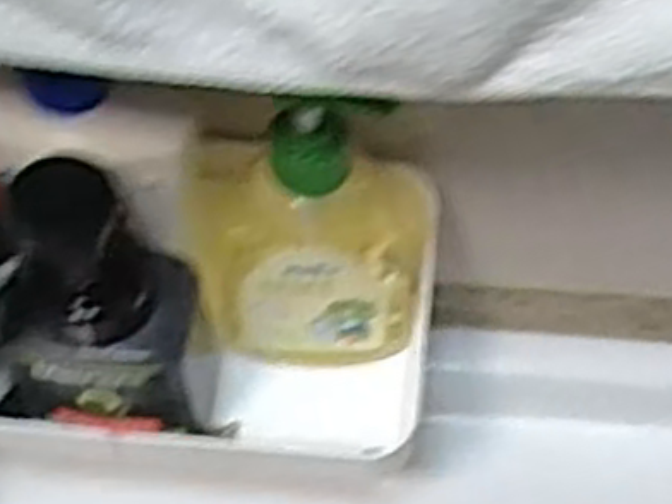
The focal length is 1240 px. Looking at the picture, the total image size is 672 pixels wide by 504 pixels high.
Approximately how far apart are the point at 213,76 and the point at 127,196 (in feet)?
0.43

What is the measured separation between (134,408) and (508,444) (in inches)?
8.40

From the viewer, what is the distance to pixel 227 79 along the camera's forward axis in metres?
0.35

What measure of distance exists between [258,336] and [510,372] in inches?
5.87

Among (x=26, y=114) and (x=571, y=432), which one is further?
(x=571, y=432)

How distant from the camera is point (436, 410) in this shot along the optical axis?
62.7 cm

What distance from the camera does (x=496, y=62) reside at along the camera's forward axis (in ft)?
1.07

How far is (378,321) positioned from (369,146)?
8.1cm

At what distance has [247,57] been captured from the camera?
342mm

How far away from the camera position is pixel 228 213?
1.719 ft

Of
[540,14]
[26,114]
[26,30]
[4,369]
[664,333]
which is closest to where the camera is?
[540,14]

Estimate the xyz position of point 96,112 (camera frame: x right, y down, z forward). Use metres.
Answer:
(-0.086, -0.050, 0.458)

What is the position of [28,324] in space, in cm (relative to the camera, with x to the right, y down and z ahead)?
(-11.8, 2.8, 48.2)

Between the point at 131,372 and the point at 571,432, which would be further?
the point at 571,432

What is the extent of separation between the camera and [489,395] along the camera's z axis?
2.066 feet

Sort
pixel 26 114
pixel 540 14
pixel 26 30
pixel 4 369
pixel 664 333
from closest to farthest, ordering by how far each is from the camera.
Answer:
pixel 540 14, pixel 26 30, pixel 26 114, pixel 4 369, pixel 664 333

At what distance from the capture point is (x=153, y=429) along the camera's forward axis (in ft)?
1.69

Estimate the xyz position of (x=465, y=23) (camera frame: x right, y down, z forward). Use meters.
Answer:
(0.032, -0.057, 0.311)

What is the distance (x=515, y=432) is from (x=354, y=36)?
0.35 metres

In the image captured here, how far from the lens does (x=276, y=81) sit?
1.134ft

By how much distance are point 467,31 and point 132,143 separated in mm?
183

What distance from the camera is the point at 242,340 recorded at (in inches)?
21.64

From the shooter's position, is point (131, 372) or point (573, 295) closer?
point (131, 372)
